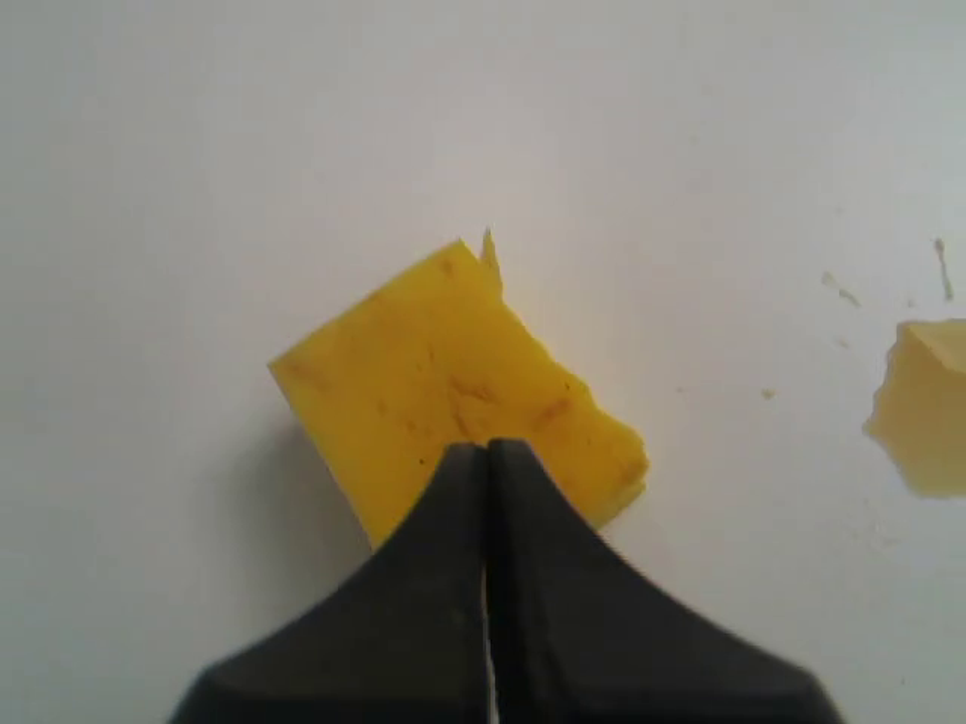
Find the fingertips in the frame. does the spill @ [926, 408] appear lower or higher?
Higher

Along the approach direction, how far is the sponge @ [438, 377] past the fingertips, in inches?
6.2 in

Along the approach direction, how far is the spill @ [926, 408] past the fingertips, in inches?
7.0 in

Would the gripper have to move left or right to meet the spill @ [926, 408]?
Right

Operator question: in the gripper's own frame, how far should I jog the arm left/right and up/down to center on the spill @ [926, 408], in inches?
7.2 in to the right / 2.7 in down

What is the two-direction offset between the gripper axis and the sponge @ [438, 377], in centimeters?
1.8 cm to the left / 4.5 cm down

